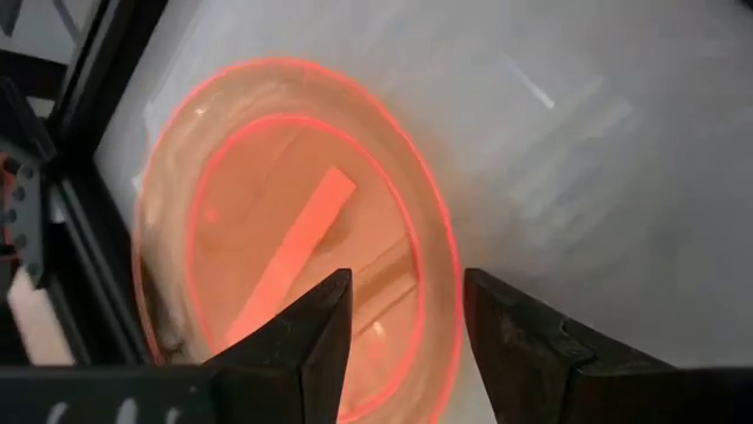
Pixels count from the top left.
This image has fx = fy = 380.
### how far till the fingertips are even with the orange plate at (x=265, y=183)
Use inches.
2.6 in.

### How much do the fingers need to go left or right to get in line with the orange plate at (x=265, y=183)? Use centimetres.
Left 6.1 cm.

